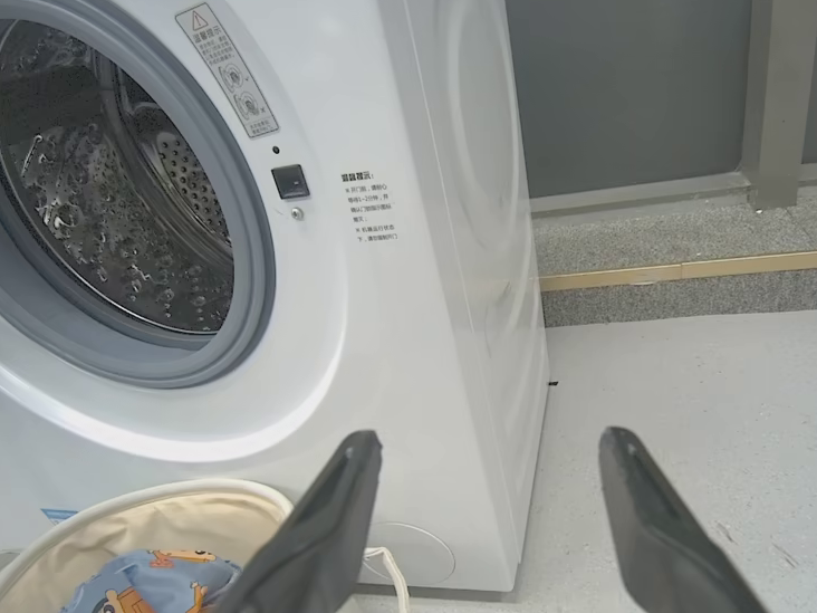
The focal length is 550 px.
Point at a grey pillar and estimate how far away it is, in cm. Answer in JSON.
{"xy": [778, 168], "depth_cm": 108.8}
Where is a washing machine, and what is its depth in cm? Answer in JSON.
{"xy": [94, 309], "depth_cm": 57.2}
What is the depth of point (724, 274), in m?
1.020
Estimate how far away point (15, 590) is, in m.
0.507
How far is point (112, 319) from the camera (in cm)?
57.8
